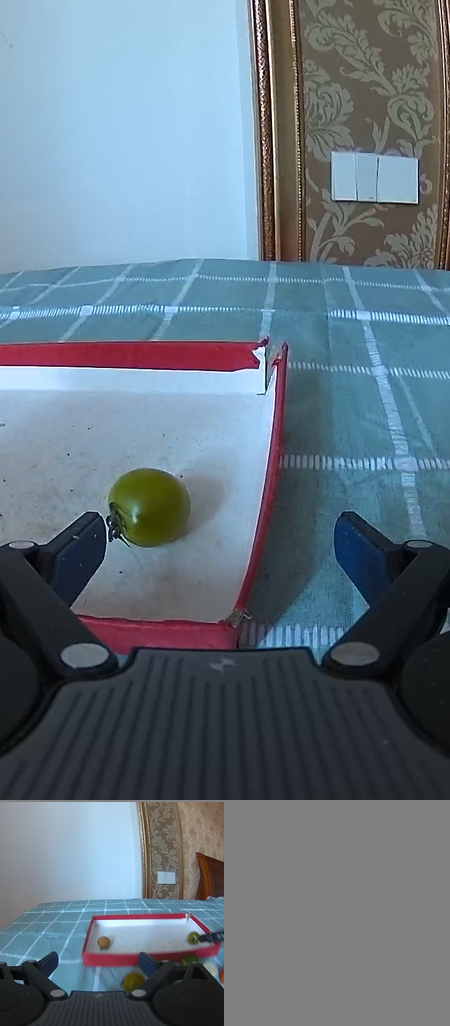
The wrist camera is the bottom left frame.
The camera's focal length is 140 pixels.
The physical width of the small brown fruit at (x=103, y=942) comes out to 30mm.
The checked cloth at (x=43, y=936) lies at a distance from the red box at (x=108, y=961) of about 225mm.
As for the blurred yellow-green fruit at (x=133, y=981) and the small brown fruit at (x=103, y=942), the farther away is the small brown fruit.
